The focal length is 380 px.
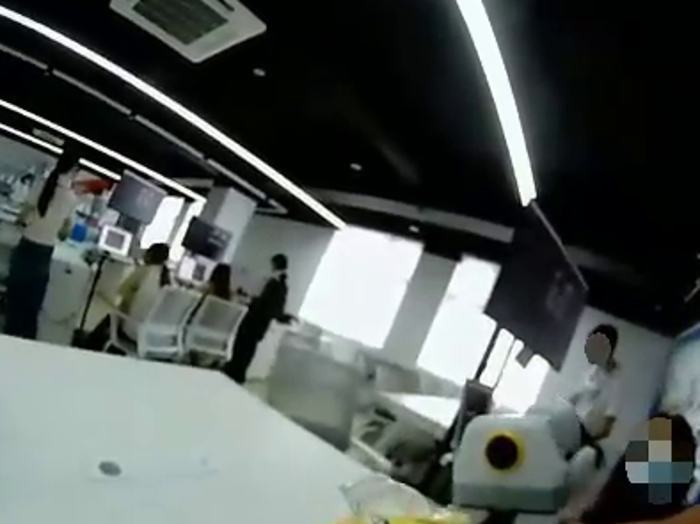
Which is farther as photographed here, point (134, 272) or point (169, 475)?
point (134, 272)

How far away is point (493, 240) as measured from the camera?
4.319m

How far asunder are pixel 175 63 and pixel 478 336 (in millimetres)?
4713

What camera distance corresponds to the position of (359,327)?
5.342m

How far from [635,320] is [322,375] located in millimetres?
3892

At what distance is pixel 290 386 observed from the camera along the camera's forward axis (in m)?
1.641

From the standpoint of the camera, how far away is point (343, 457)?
0.955m

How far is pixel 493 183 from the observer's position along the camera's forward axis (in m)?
3.535

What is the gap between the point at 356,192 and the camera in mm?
5144

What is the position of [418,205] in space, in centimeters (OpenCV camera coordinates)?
(84.5, -73.4, 468.9)

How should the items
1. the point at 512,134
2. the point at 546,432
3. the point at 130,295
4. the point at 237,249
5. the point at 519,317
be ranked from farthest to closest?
the point at 237,249 > the point at 130,295 > the point at 512,134 > the point at 519,317 > the point at 546,432

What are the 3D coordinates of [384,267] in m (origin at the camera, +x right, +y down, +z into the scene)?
(0.509, 0.079, 5.570)

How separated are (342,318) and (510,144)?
153.05 inches

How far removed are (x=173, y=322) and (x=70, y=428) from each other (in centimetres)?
228.8

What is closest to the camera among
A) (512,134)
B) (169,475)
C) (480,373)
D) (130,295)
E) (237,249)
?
(169,475)

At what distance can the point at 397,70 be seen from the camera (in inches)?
99.01

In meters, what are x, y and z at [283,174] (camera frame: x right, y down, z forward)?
(-0.885, -1.179, 4.893)

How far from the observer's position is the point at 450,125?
9.649ft

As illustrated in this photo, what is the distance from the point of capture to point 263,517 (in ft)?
1.677

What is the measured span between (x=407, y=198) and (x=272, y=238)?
2.768m

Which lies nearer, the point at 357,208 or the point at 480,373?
the point at 480,373

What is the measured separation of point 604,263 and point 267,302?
3544mm

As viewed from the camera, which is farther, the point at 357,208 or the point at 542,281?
the point at 357,208
